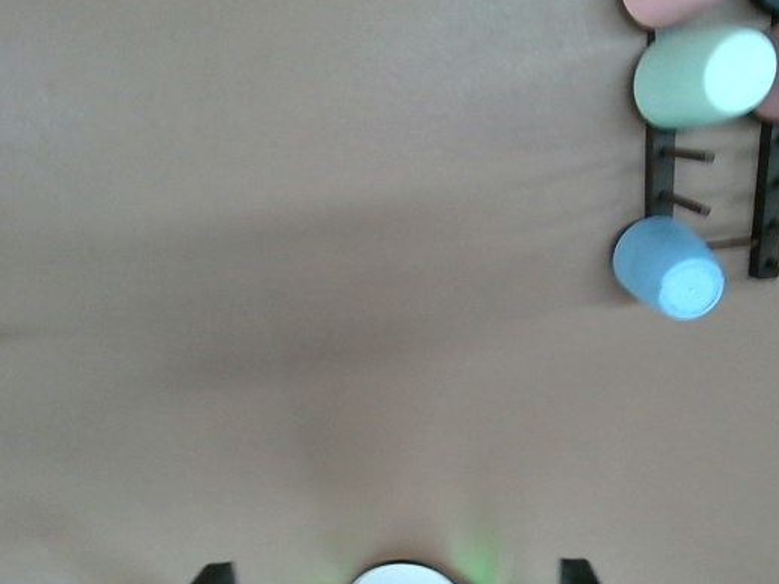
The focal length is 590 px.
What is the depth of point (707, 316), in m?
0.607
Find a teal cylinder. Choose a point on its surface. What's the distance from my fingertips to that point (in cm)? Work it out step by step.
Where the fingertips would meet: at (399, 572), depth ≈ 16.4 cm
Teal cylinder: at (699, 79), depth ≈ 41.9 cm
Ahead = object depth - fingertip depth = 41.9 - 16.4 = 25.5 cm
Right of the fingertips ≈ 20.1 cm
Down from the fingertips ≈ -26.4 cm
Straight-line distance = sqrt(ahead^2 + right^2 + down^2) = sqrt(25.5^2 + 20.1^2 + (-26.4)^2) = 41.8 cm
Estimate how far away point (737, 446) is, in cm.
67.1
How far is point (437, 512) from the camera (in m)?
0.712
